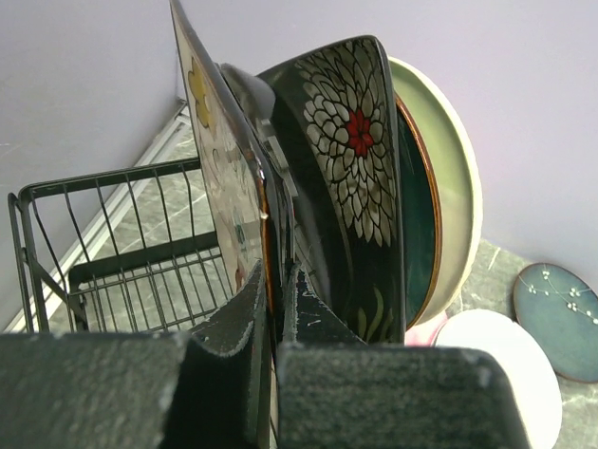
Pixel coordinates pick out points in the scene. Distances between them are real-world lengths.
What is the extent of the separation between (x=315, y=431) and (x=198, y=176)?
2.020 ft

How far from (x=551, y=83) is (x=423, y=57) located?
161 millimetres

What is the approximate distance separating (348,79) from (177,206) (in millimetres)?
432

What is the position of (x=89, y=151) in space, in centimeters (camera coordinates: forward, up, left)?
(48.7, 9.6, 27.6)

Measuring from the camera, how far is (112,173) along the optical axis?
0.307m

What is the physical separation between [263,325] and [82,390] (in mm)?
56

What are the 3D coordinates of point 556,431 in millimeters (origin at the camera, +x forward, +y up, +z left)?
(515, -291, -362)

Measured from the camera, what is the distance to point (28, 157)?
38.5 centimetres

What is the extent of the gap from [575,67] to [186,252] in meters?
0.543

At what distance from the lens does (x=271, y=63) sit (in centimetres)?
58.1

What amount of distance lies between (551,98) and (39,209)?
0.650 m

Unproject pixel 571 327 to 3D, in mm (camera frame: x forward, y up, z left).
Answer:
(662, -187, -494)

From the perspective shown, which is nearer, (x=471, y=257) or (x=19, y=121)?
(x=471, y=257)

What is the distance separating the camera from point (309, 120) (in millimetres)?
269

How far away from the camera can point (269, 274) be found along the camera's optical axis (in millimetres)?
120

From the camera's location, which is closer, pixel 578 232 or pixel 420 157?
pixel 420 157

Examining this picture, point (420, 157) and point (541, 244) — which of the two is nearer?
point (420, 157)

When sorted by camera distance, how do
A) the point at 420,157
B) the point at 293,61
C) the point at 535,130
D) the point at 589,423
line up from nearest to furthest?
the point at 420,157 → the point at 293,61 → the point at 535,130 → the point at 589,423

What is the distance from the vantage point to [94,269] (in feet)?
1.492

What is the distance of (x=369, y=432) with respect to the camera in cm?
2.9

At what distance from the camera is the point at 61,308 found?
479 millimetres

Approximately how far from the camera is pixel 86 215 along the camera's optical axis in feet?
1.751

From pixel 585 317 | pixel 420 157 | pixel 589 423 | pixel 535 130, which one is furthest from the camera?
pixel 585 317
